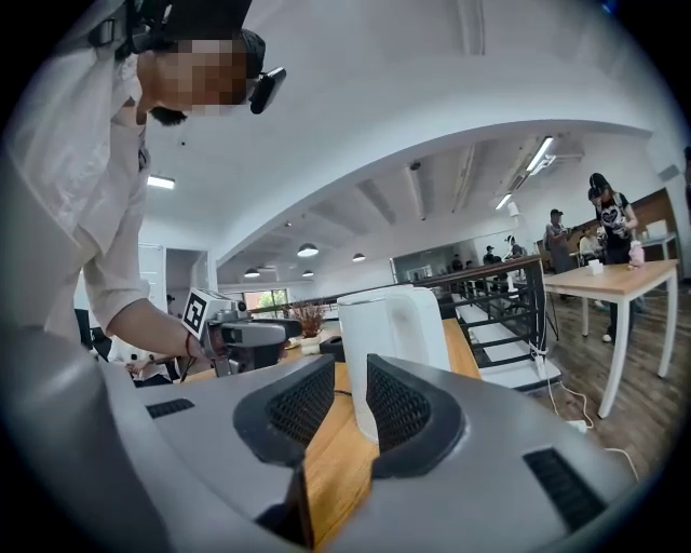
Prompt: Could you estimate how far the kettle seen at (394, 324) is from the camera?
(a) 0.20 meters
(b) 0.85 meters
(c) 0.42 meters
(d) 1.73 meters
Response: a

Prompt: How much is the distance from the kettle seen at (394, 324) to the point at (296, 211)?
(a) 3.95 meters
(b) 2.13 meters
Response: b

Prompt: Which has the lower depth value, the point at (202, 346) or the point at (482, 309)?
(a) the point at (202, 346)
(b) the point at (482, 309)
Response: a

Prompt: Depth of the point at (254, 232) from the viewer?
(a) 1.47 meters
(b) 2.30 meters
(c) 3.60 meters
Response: b

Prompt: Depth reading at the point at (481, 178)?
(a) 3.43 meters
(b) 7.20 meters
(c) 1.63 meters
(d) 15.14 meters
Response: a

